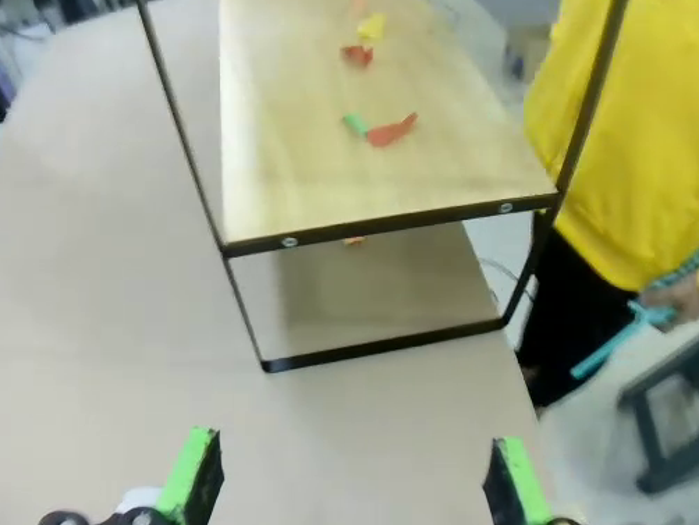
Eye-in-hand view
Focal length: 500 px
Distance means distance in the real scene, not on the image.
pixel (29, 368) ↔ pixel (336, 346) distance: 11.4 inches
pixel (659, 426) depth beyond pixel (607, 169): 23.9 inches
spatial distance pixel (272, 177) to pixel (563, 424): 46.2 inches
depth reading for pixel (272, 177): 11.8 inches
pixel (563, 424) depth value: 46.8 inches
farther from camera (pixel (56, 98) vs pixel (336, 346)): pixel (56, 98)
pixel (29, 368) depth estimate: 15.7 inches
